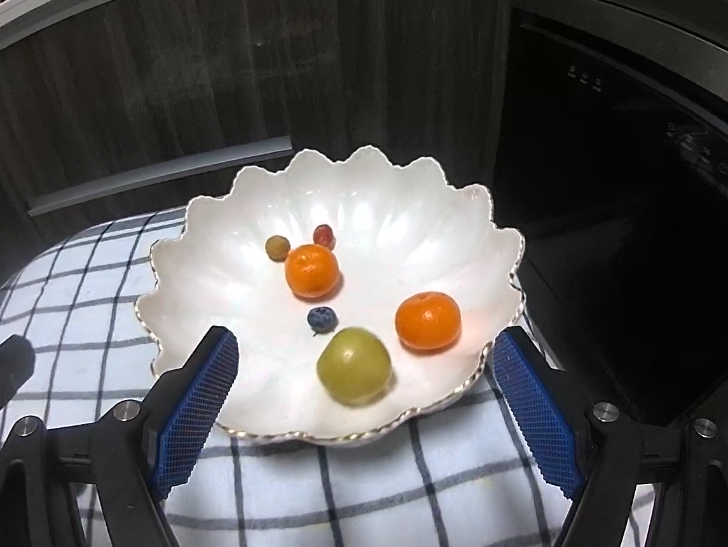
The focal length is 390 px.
Hey, which is nearer the camera, the blueberry at pixel 323,318 or the green fruit at pixel 355,367? Answer: The green fruit
Width of the mandarin at pixel 429,316 please. Answer: 4.5 centimeters
For this image, determine the depth of the mandarin at pixel 429,316. Answer: 25.6 centimeters
Say the depth of the white scalloped bowl at pixel 411,232. Answer: 36.2 centimeters
Please give distance of the green fruit at pixel 355,367 from the mandarin at pixel 429,316. Answer: 6.2 centimeters
Tell me how far it is between the blueberry at pixel 323,318 and the white scalloped bowl at pixel 411,232. Answer: 12.1 centimeters
